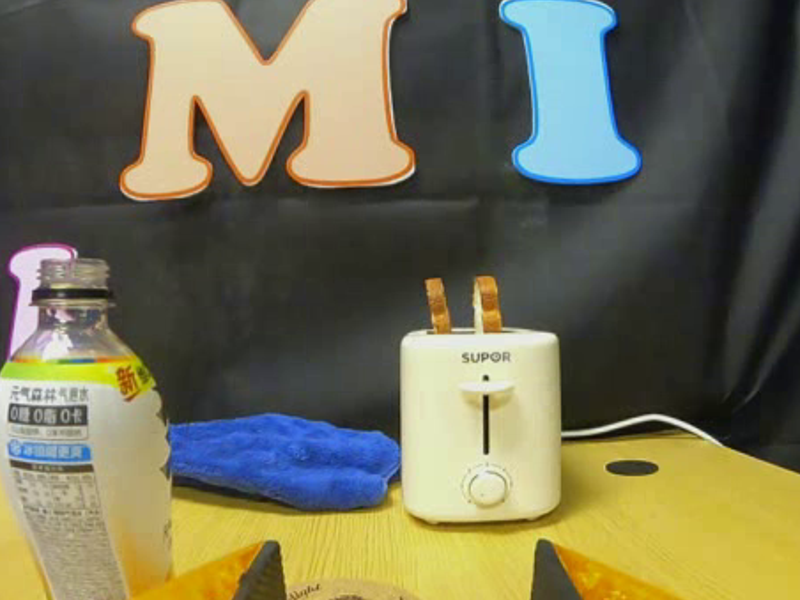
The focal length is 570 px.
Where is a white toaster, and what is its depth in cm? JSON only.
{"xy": [478, 374], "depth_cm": 50.0}
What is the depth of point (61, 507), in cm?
17.8
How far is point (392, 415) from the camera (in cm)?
81.6
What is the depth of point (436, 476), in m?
0.50
